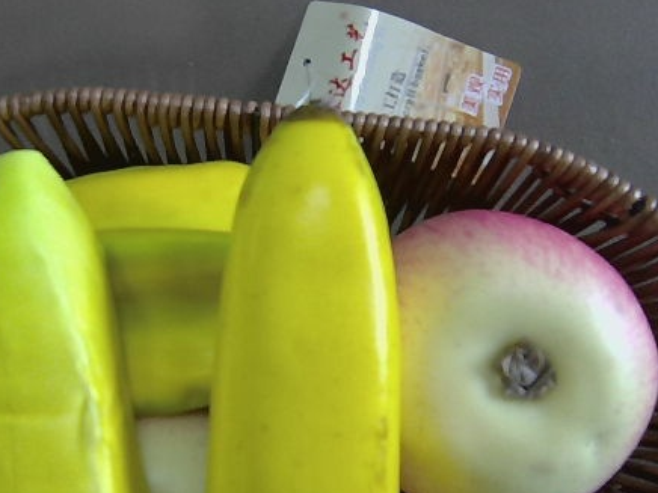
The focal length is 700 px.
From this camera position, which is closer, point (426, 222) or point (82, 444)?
point (82, 444)

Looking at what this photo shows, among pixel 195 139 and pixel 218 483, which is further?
pixel 195 139

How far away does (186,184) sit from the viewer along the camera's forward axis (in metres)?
0.188

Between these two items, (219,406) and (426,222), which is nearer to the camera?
(219,406)

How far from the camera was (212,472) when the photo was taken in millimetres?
140

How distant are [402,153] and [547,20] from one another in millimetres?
78

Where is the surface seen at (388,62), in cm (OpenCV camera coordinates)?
(1.9, -5.8, 22.6)

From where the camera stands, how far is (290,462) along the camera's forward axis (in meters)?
0.131

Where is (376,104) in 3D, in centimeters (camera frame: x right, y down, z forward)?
(1.5, -4.5, 22.4)

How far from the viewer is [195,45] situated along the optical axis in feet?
0.771

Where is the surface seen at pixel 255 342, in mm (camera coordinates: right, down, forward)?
(-14, 19, 136)

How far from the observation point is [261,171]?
0.147m

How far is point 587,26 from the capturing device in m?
0.235

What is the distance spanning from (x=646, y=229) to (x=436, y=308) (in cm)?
7.1

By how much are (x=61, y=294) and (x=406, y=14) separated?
15.2 centimetres

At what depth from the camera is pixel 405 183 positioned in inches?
8.14

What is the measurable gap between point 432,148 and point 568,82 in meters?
0.069

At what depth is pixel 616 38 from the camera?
0.773 feet

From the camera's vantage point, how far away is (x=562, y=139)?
0.237 meters

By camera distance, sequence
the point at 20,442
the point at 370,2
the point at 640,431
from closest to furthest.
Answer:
the point at 20,442 → the point at 640,431 → the point at 370,2

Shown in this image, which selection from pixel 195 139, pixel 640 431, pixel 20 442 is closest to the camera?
pixel 20 442

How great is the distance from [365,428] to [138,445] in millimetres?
59

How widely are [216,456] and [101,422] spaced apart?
0.079 feet
